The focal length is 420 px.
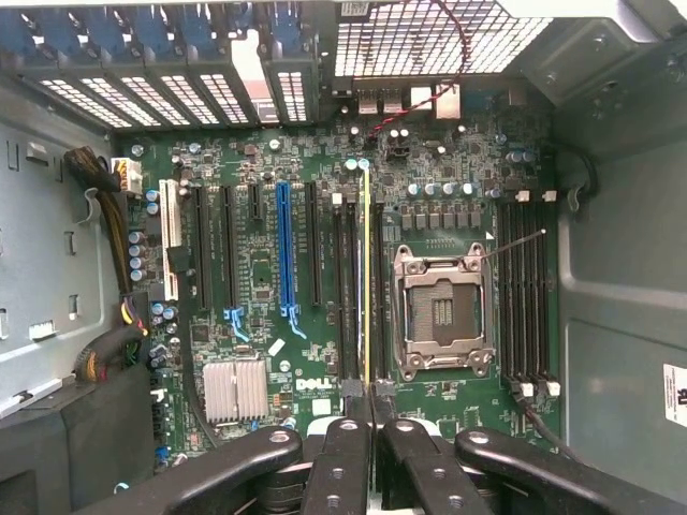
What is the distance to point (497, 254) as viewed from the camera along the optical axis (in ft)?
1.06

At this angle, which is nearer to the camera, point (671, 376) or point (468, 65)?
point (671, 376)

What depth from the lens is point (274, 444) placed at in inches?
3.75

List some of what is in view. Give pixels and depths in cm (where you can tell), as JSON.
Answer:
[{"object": "ram", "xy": [365, 279]}, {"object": "open processor socket", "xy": [440, 311], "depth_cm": 32.1}]

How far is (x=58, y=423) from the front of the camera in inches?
7.79

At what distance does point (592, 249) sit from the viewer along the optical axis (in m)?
0.29

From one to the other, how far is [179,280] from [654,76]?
1.019ft

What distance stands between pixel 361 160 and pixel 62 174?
0.629ft

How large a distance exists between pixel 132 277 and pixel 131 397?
0.284 feet

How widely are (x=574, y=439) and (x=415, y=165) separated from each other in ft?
0.79

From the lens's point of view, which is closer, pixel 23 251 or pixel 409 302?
pixel 23 251

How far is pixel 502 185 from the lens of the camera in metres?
0.32

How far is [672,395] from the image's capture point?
0.741 feet

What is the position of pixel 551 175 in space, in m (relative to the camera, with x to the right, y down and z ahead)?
(0.162, -0.068, 0.325)

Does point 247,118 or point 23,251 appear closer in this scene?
point 23,251

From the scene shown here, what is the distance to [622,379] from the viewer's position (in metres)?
0.26

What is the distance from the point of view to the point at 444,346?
0.32m

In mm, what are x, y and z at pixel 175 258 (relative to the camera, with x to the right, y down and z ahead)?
(-115, -3, 292)
